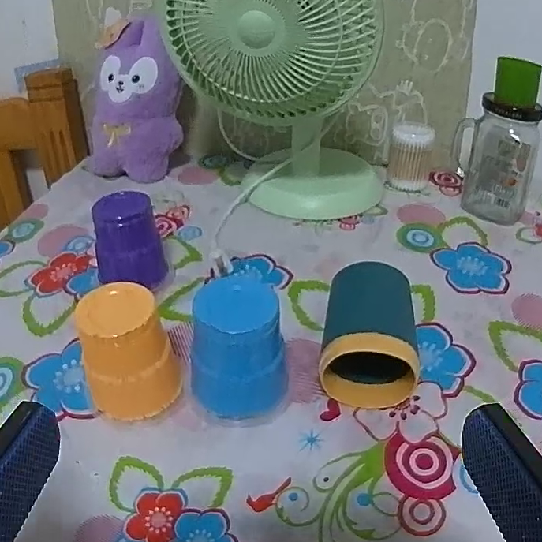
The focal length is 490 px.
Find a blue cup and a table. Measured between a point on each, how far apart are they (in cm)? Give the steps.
Blue cup: pixel (238, 352), depth ≈ 28.1 cm
Table: pixel (185, 517), depth ≈ 25.7 cm
Offset in the image plane ≈ 10.3 cm
Depth offset = 28.1 - 25.7 = 2.4 cm
Total distance = sqrt(offset in the image plane^2 + depth offset^2) = sqrt(10.3^2 + 2.4^2) = 10.6 cm
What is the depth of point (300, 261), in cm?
46.8
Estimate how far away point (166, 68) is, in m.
0.577
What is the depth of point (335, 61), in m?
0.402
